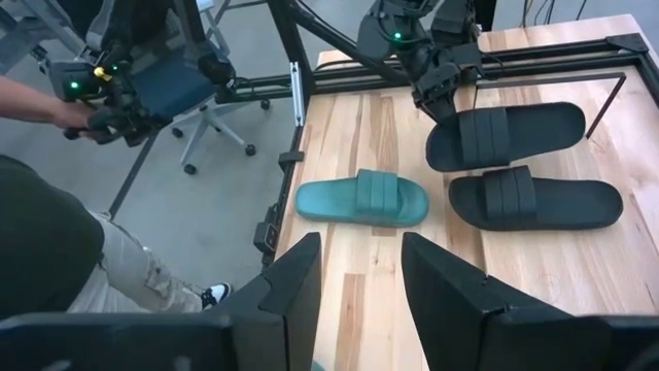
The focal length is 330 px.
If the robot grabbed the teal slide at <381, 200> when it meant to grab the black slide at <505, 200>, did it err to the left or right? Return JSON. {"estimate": "left"}
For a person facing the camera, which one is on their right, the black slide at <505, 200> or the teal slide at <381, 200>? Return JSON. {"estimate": "the teal slide"}
